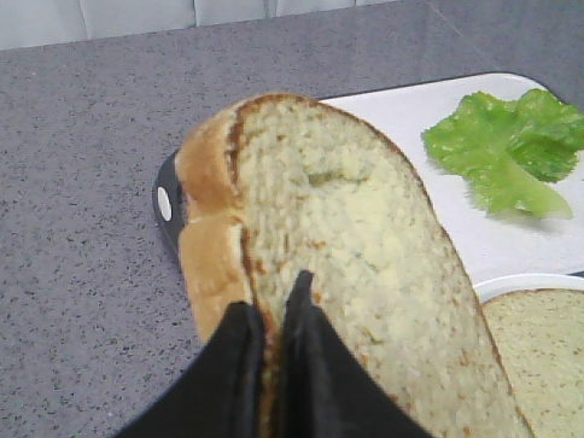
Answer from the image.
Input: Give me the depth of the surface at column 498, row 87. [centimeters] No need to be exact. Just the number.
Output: 55
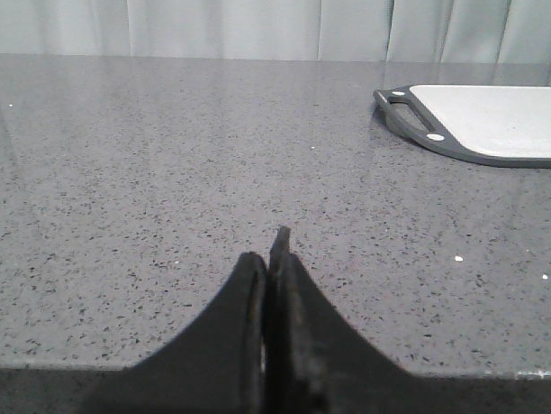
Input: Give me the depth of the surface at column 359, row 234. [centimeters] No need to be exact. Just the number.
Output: 27
